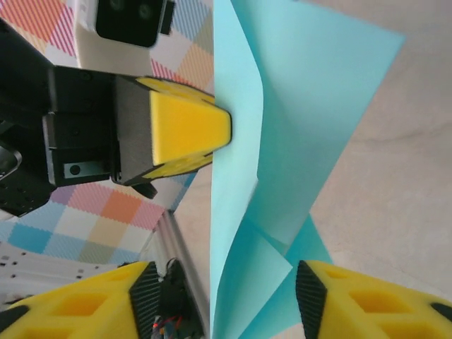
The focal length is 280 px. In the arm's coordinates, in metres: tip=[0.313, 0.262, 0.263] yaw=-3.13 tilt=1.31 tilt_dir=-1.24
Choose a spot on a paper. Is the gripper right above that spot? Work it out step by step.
Paper: pixel (319, 63)
Going straight down, the gripper lands: right of the image
Offset right in the image ≈ 0.053 m (measured parallel to the ground, though from here the point appears left of the landing spot)
Offset up in the image ≈ 0.071 m
Image right, in the arm's axes = (cos(yaw), sin(yaw)) = (cos(-3.13), sin(-3.13)) = (-1.000, -0.012)
Image up, in the arm's axes = (-sin(yaw), cos(yaw)) = (0.012, -1.000)
Move = offset right × image right + offset up × image up = 0.053 × (-1.000, -0.012) + 0.071 × (0.012, -1.000) = (-0.052, -0.072) m
New position = tip + move = (0.313, 0.262) + (-0.052, -0.072) = (0.261, 0.190) m
Distance to move = √((-0.052)² + (-0.072)²) = 0.089 m
Lined up (within 0.02 m)? 0.089 ≥ 0.02, so no
